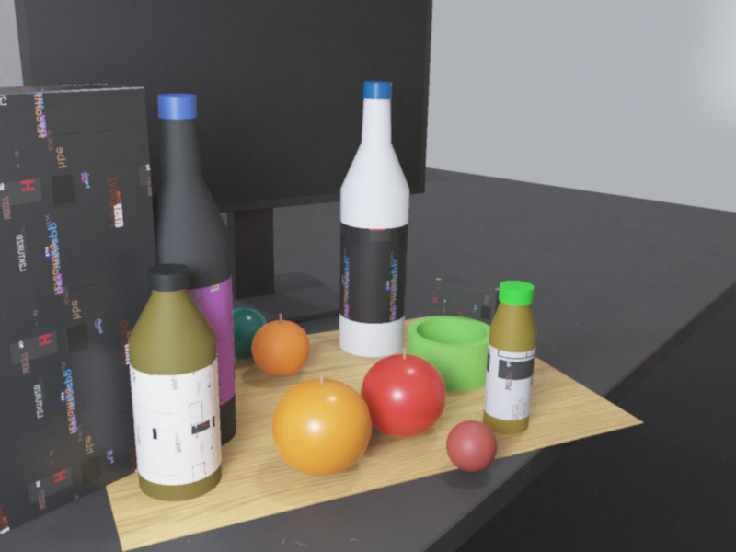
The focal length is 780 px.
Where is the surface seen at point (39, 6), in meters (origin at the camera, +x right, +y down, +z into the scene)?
(-0.345, -0.282, 0.816)

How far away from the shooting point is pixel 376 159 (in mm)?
831

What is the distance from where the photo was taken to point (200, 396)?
0.59 metres

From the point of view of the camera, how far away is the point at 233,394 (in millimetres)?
693

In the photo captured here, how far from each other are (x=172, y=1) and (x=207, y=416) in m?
0.51

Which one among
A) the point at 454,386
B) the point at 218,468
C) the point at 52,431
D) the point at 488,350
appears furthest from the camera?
the point at 454,386

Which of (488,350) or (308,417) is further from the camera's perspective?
(488,350)

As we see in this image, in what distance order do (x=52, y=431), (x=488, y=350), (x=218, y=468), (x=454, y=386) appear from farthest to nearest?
(x=454, y=386) → (x=488, y=350) → (x=218, y=468) → (x=52, y=431)

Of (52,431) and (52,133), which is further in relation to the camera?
(52,431)

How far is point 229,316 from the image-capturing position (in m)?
0.67

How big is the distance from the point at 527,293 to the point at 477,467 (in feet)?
0.52

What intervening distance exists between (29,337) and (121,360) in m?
0.08

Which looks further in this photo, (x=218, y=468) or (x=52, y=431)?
(x=218, y=468)

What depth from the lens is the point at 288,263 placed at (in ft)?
4.04

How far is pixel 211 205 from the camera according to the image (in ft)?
2.10

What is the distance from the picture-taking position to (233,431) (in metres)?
0.70

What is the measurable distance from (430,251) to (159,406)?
79.1cm

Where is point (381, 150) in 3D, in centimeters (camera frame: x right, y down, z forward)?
(1.4, -13.5, 83.3)

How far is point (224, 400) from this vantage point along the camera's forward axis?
68.0 centimetres

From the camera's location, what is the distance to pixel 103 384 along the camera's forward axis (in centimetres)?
60.2

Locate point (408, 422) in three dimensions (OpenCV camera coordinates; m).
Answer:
(0.035, 0.128, 0.677)

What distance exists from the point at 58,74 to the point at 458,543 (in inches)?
25.02

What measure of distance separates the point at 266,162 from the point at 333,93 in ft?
0.42
